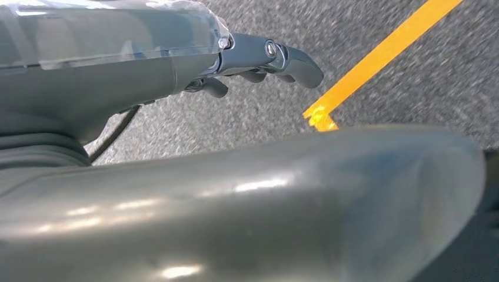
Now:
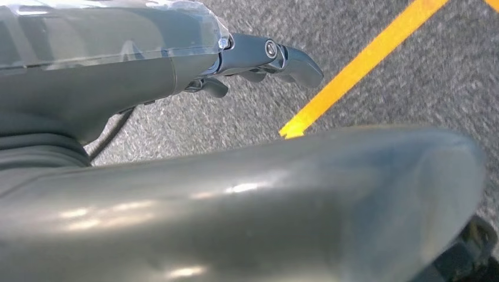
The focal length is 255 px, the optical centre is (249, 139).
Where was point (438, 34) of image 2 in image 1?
[493, 2]
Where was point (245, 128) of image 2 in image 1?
[267, 110]
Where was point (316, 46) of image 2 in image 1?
[348, 20]
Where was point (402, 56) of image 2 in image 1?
[446, 30]
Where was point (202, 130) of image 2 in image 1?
[221, 112]
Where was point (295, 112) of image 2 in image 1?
[321, 93]
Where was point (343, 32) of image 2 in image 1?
[379, 5]
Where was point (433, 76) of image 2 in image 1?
[483, 52]
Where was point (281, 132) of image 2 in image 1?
[305, 114]
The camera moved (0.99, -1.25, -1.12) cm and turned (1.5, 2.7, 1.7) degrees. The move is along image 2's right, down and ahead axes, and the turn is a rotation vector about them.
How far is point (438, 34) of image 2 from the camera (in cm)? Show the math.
In image 1: (493, 2)
Lens distortion: small
With the camera's turn undone = (493, 2) rotated by (-1.5, -2.7, -1.7) degrees = (464, 9)
Disparity in x = 464 - 438 = 26 px
Pixels from centre = 464 - 249 = 215 px
Depth = (focal length × move right - pixels from centre × move ahead) / disparity = (255 × 0.99 - 215 × (-1.12)) / 26 = (252.45 - (-240.8)) / 26 = 493.25 / 26 = 19.0 cm
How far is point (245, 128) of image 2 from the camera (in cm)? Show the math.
In image 1: (267, 110)
Lens distortion: small
With the camera's turn undone = (267, 110) rotated by (-1.5, -2.7, -1.7) degrees = (254, 116)
Disparity in y = 116 - 128 = -12 px
Pixels from centre = 116 - 139 = -23 px
Depth = (focal length × move down - pixels from centre × move ahead) / disparity = (255 × (-1.25) - (-23) × (-1.12)) / (-12) = (-318.75 - 25.76) / (-12) = -344.51 / (-12) = 28.7 cm
